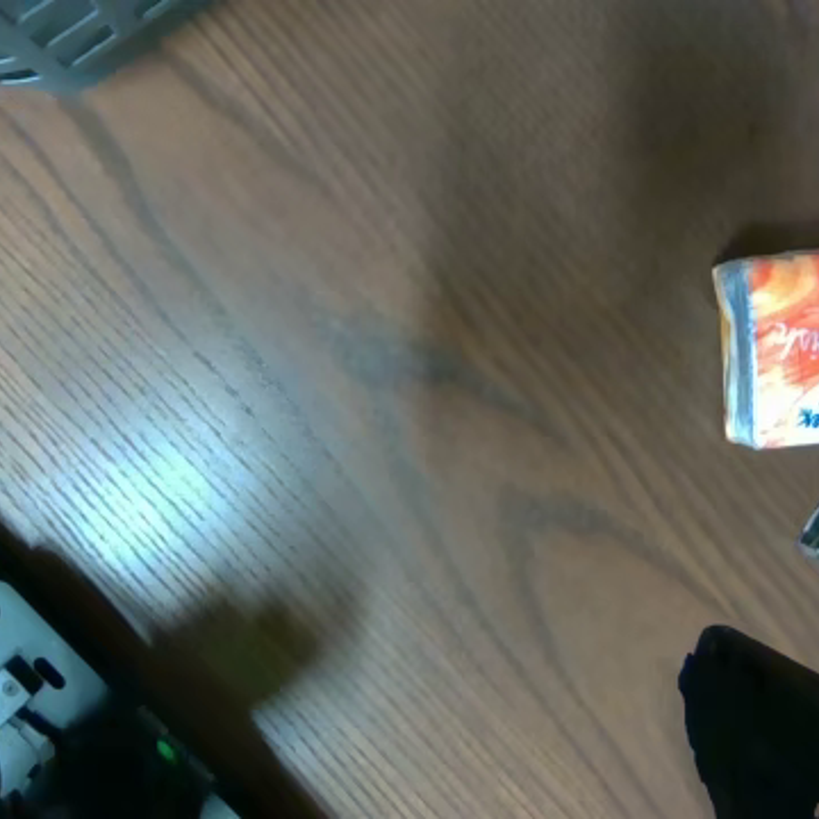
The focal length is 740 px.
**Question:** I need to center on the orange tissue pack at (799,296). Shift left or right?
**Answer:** right

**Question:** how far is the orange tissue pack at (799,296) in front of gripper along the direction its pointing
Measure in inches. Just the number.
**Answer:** 7.6

